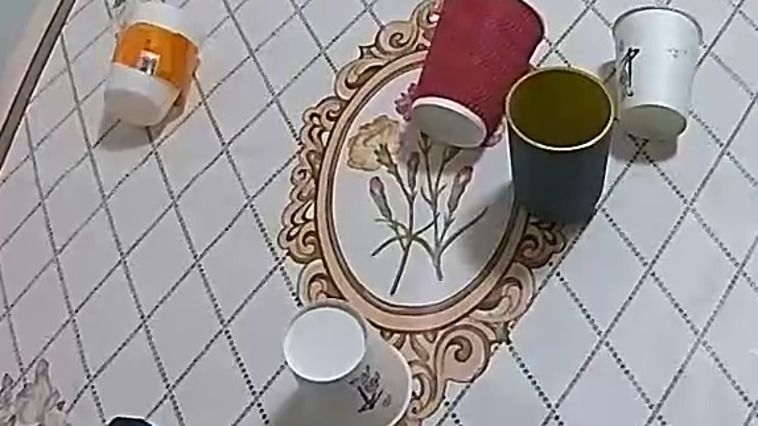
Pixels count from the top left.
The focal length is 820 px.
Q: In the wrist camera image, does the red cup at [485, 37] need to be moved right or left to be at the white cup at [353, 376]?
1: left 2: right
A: 1
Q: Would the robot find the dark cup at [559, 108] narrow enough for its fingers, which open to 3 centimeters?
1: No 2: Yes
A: 1
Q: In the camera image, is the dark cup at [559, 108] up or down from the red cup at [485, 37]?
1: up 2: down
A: 2
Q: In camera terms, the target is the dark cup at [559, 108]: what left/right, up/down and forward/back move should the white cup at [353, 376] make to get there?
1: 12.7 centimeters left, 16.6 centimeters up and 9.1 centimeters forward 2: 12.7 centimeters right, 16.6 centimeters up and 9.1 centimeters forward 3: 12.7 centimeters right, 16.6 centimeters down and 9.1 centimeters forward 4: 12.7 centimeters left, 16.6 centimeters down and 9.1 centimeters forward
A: 2
